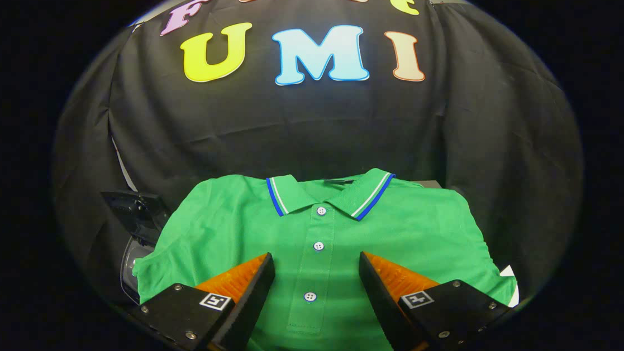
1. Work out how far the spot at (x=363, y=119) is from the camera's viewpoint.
658 mm
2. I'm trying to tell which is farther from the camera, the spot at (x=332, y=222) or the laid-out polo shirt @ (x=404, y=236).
the spot at (x=332, y=222)
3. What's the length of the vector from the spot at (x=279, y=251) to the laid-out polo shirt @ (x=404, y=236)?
116 mm
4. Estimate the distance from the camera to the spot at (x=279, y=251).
147 mm
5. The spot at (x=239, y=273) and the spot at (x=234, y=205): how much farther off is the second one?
100 mm
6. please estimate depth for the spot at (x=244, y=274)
102 mm
